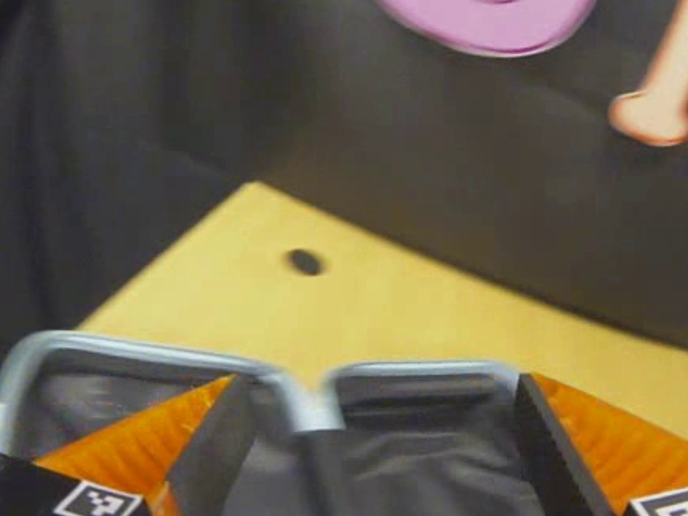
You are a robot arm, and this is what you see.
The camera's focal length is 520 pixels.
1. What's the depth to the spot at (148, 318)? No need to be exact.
Somewhere near 496 mm.
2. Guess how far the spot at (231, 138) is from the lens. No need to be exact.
It's about 719 mm away.
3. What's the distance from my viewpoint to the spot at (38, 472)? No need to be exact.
Its depth is about 79 mm.
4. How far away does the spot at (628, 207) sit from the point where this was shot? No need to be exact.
That's 608 mm.
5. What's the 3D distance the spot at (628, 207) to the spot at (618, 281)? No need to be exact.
Estimated: 146 mm.
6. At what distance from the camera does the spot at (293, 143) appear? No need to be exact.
Looks like 695 mm.
